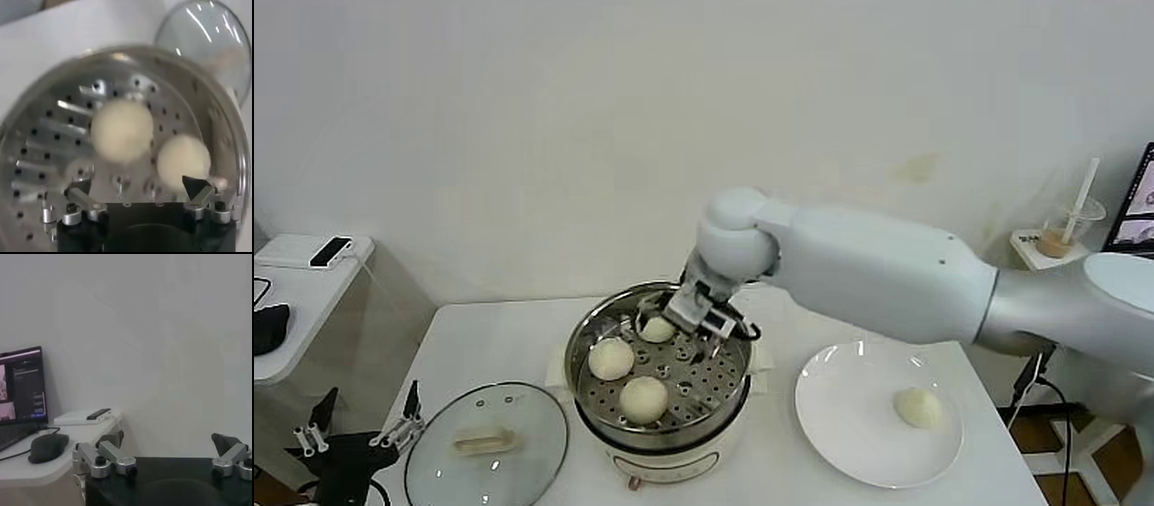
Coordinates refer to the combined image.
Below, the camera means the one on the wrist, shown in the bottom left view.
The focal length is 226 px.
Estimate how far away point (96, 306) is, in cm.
68.4
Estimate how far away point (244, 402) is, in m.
0.631
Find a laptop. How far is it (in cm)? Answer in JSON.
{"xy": [2, 387], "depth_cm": 75.2}
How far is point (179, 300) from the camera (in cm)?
63.0
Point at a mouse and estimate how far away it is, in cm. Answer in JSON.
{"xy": [50, 448], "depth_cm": 44.8}
